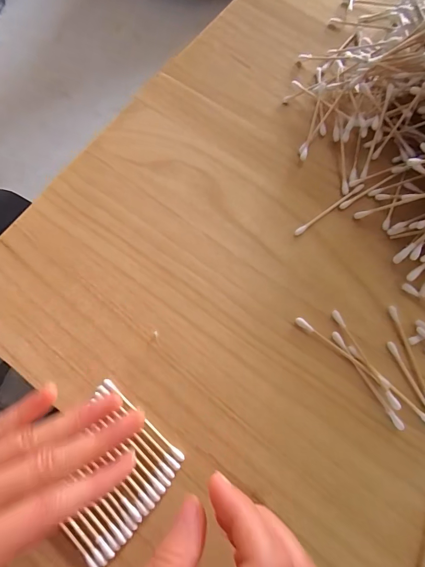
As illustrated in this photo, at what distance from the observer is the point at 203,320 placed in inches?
9.73

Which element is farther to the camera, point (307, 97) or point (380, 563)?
point (307, 97)

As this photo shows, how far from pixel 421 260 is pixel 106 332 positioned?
0.741 feet

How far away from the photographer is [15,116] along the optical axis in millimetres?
857

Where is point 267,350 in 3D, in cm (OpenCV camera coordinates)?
(3.8, 4.6, 24.2)

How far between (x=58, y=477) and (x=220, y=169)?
0.23 m

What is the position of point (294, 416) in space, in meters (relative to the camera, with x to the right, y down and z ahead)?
(0.053, 0.087, 0.229)

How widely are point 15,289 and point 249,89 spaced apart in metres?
0.25

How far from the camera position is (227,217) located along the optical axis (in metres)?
0.27

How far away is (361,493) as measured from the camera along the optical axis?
217mm

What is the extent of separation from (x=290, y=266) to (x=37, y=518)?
0.21 meters

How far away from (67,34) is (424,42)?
1079 mm

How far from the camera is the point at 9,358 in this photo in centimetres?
23.8

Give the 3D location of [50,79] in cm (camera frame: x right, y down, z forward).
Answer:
(-42.1, -53.1, 91.6)

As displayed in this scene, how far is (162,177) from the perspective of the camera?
279 mm

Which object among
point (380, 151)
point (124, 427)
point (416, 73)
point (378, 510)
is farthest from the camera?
point (380, 151)

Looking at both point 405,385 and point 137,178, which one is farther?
point 137,178

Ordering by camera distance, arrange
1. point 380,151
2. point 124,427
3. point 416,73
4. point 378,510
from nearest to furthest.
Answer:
point 124,427 < point 378,510 < point 416,73 < point 380,151

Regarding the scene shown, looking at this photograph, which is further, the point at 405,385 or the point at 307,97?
the point at 307,97

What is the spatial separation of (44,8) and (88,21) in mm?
159

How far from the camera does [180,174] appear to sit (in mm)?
279

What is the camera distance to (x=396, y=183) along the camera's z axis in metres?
0.27

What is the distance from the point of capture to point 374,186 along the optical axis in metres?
0.27
